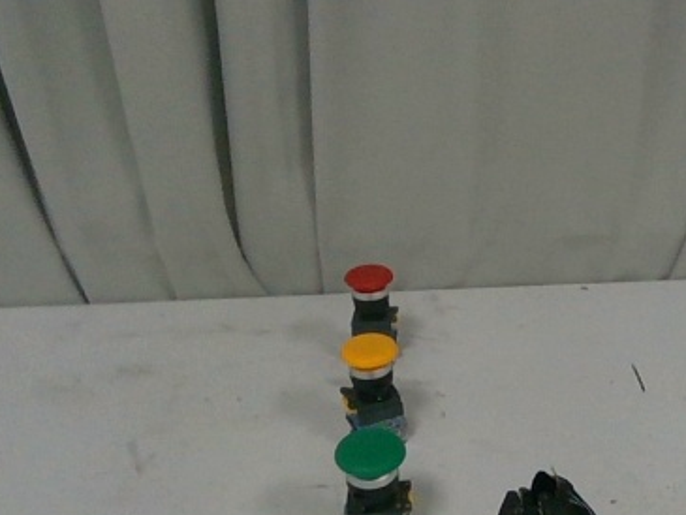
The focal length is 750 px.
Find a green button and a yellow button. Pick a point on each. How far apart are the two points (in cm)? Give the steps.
Green button: pixel (369, 452), depth ≈ 40.2 cm
Yellow button: pixel (369, 352), depth ≈ 48.8 cm
Offset in the image plane ≈ 5.2 cm
Depth offset = 48.8 - 40.2 = 8.6 cm
Straight-line distance = √(offset in the image plane² + depth offset²) = √(5.2² + 8.6²) = 10.0 cm
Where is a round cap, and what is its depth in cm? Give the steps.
Pixel: (373, 277)
Edges: (344, 279), (391, 279)
Span in the image = 391 - 344 = 47 px
Actual span ≈ 3.6 cm
Depth = focal length × actual span / span in the image = 750 × 3.6 / 47 = 57.4 cm
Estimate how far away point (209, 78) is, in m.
0.590
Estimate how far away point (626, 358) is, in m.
0.611
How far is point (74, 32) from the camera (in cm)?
56.4
